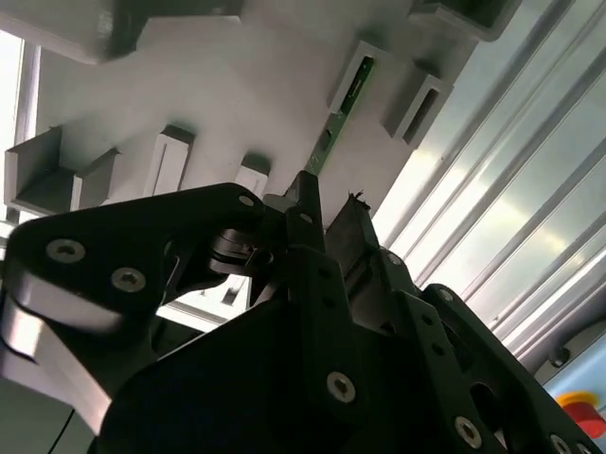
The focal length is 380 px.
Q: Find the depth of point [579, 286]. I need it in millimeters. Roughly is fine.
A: 278
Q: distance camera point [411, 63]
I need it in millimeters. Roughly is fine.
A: 196
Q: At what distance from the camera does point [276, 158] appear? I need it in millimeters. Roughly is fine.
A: 223
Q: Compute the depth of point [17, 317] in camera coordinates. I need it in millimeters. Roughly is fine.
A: 66
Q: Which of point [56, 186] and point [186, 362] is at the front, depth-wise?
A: point [186, 362]
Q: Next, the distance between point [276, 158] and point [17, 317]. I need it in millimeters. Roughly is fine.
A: 170
